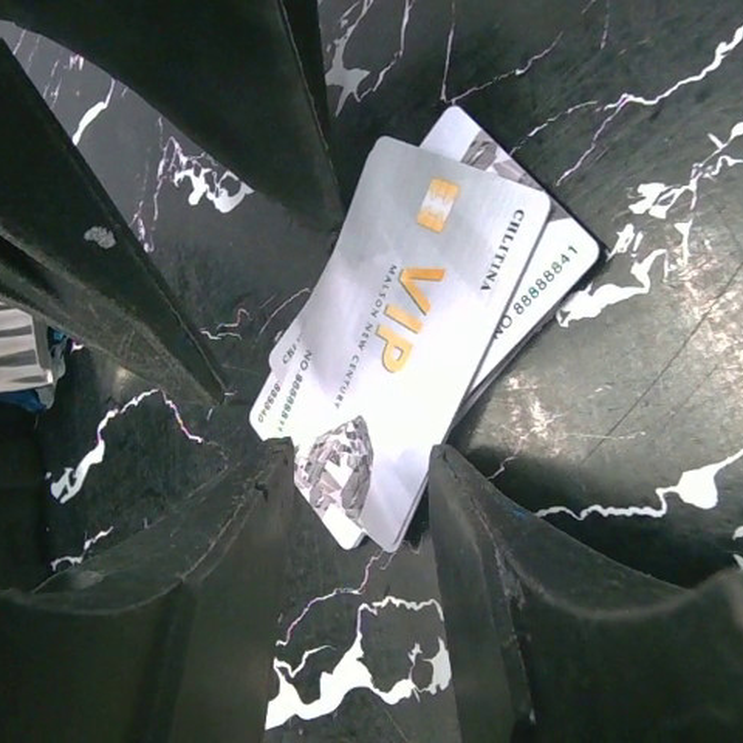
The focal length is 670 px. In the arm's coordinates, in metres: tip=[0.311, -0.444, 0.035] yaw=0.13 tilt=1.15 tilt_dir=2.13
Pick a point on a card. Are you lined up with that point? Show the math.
Card: at (378, 362)
Where the gripper would land if lowered straight down: (389, 456)
Offset right in the picture ≈ -0.003 m
Offset up in the picture ≈ 0.023 m
Picture right, in the arm's axes = (cos(yaw), sin(yaw)) = (cos(0.13), sin(0.13)) = (0.992, 0.130)
Picture up, in the arm's axes = (-sin(yaw), cos(yaw)) = (-0.130, 0.992)
Move = offset right × picture right + offset up × picture up = -0.003 × (0.992, 0.130) + 0.023 × (-0.130, 0.992) = (-0.006, 0.022) m
Target = tip + move = (0.311, -0.444) + (-0.006, 0.022) = (0.305, -0.422) m
Length of the move = √((-0.006)² + 0.022²) = 0.023 m
Lined up (within 0.02 m)? 0.023 ≥ 0.02, so no
